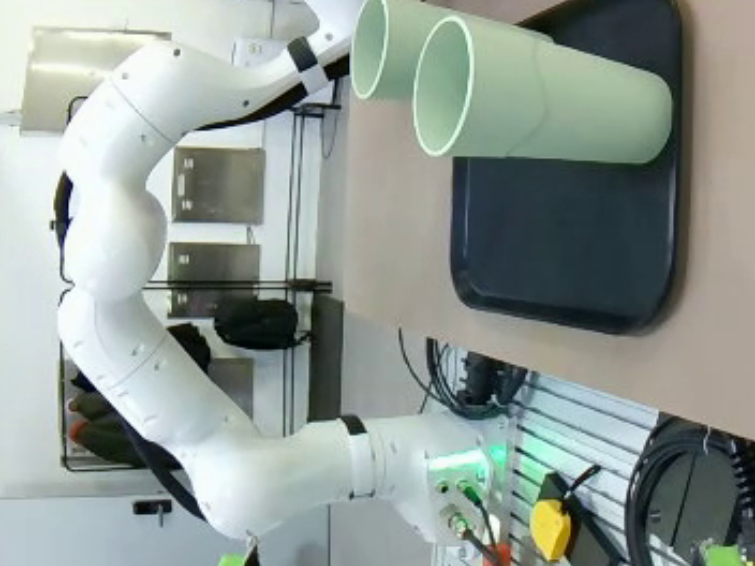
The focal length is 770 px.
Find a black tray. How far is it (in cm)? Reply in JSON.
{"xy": [556, 243], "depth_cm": 63.2}
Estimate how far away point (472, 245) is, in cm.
77.1
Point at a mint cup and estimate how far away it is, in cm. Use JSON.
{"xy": [500, 93], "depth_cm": 42.6}
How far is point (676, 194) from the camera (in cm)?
48.9
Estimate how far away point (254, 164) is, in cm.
413.6
